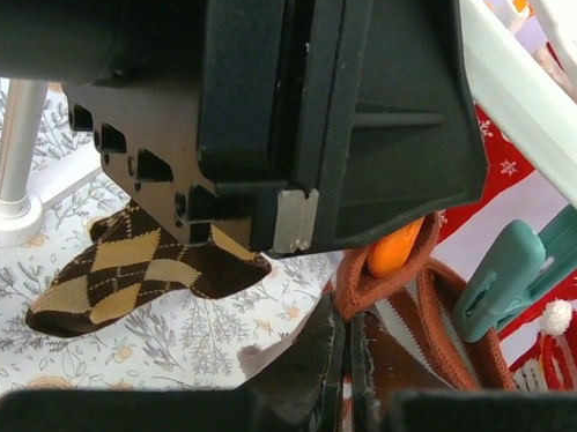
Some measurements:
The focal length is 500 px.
Pixel (303, 246) has a depth from the camera of 7.7 centimeters.
Looking through the camera, the striped-cuff sock at (439, 333) is about 14.7 centimeters away.
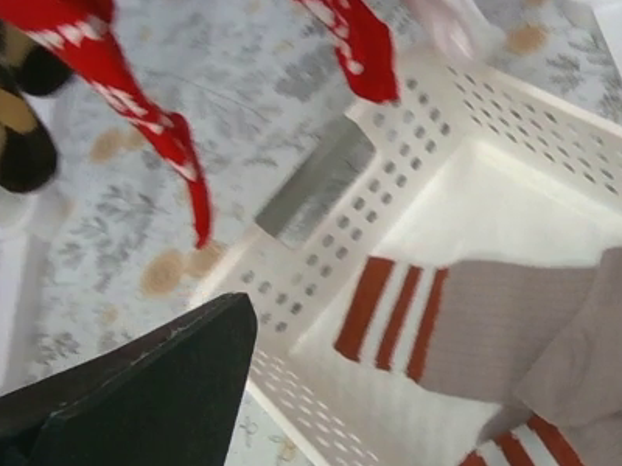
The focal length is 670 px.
The striped socks at (588, 342) has a depth from the camera of 32.0 centimeters.
Looking through the camera, pixel (25, 215) is about 62.8 centimeters away.
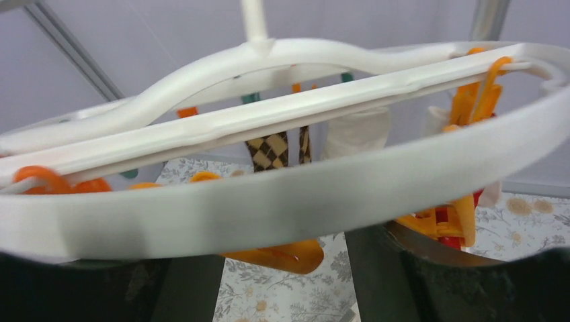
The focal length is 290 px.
Pixel (534, 213) has a depth from the camera of 54.3 centimeters.
Looking through the camera, pixel (423, 246) is about 8.0 centimeters away.
